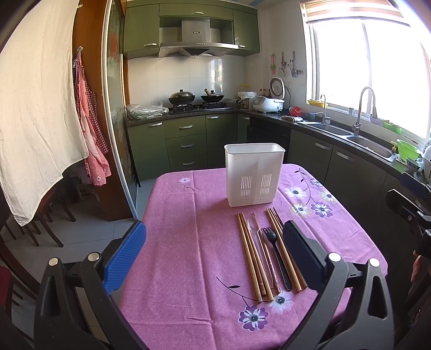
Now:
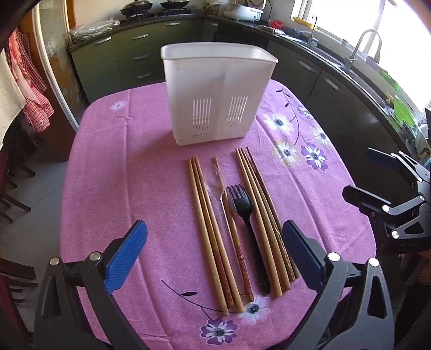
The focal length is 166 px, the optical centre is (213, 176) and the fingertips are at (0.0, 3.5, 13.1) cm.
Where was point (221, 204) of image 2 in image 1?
[258, 236]
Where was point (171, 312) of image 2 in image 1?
[219, 299]
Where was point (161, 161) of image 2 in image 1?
[220, 214]
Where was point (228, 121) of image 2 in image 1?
[261, 191]
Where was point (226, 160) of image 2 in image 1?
[261, 215]
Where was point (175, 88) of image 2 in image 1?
[232, 170]
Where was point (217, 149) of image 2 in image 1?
[255, 209]
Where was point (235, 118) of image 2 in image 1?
[265, 189]
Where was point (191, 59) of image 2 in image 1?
[242, 155]
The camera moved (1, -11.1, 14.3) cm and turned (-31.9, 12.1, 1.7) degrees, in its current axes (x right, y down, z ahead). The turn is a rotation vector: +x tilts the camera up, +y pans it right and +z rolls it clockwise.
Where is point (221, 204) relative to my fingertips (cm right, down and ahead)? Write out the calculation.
Match in image 1: (258, 236)
Lens distortion: too large to triangulate
Depth by eye ≈ 23.0 cm
Right of the camera = (x − centre x) × depth / focal length = (221 − 213) × 23.0 / 166 = 1.1 cm
Down from the camera = (y − centre y) × depth / focal length = (204 − 176) × 23.0 / 166 = 3.9 cm
From the fingertips = (right, down, depth) − fingertips = (1.1, 3.9, 23.0) − (0.0, 3.5, 13.1) = (1.1, 0.4, 9.9) cm
Would the fingertips close on that exact spot? no
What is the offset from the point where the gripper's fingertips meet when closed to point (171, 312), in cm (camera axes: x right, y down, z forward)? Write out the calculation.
Match in image 1: (219, 299)
Lens distortion: too large to triangulate
Depth by eye ≈ 15.0 cm
Right of the camera ≈ -5.3 cm
Down from the camera ≈ 16.9 cm
From the fingertips = (right, down, depth) − fingertips = (-5.3, 16.9, 15.0) − (0.0, 3.5, 13.1) = (-5.3, 13.4, 1.9) cm
Would the fingertips close on that exact spot? no
